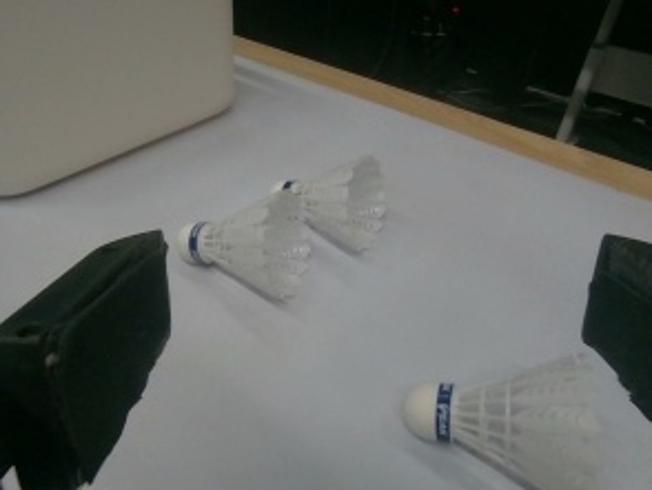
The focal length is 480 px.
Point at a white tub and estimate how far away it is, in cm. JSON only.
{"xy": [45, 65], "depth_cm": 31.5}
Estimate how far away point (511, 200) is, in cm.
38.6
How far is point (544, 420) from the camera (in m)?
0.19
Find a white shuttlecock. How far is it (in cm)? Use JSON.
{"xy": [522, 422], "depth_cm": 19.3}
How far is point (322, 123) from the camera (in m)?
0.47
